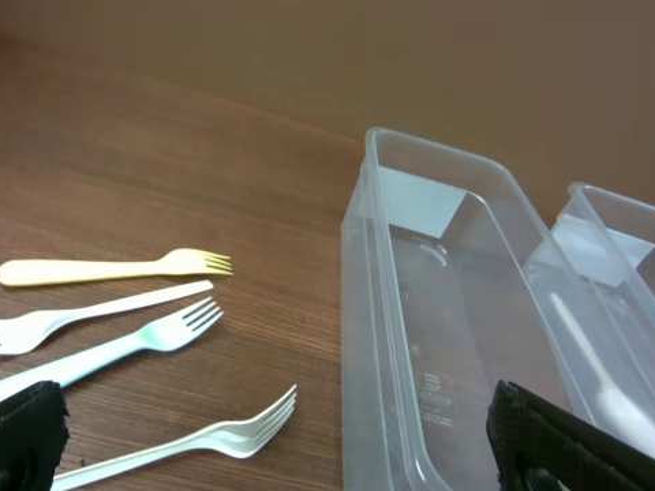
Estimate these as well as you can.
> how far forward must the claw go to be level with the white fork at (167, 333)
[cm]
16.1
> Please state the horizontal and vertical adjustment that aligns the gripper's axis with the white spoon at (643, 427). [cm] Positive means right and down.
[+19.2, +11.4]
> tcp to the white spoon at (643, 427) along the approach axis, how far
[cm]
9.4
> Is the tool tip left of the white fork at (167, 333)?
no
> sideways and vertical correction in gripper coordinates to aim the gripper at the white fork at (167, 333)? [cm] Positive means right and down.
[-7.2, +10.4]
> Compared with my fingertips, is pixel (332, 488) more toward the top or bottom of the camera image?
bottom
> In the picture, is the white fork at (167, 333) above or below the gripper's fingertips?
above
